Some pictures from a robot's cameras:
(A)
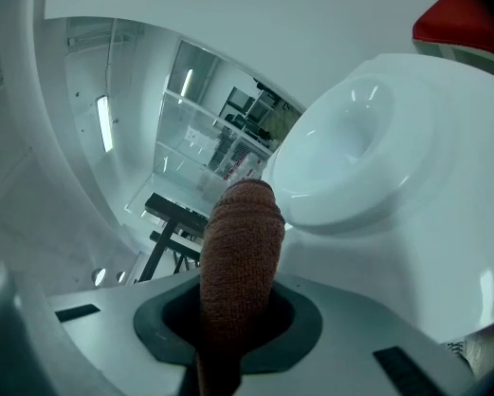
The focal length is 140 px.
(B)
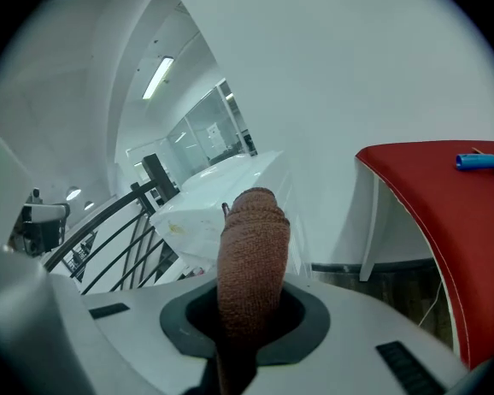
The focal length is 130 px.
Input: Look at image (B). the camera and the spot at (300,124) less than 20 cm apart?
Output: No.
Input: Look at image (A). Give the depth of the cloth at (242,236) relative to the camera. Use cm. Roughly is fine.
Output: Approximately 7 cm.
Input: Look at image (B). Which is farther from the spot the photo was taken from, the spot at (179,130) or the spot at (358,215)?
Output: The spot at (179,130), it's more distant.
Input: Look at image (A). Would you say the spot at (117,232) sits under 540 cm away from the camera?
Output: Yes.
